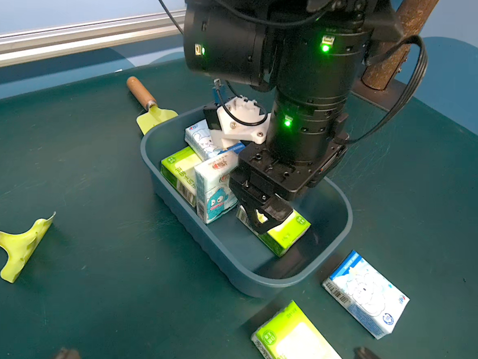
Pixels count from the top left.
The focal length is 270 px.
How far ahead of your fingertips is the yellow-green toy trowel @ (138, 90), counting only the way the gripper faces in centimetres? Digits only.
40.6
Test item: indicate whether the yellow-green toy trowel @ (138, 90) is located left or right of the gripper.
left
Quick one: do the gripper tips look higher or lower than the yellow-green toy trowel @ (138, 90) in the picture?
lower
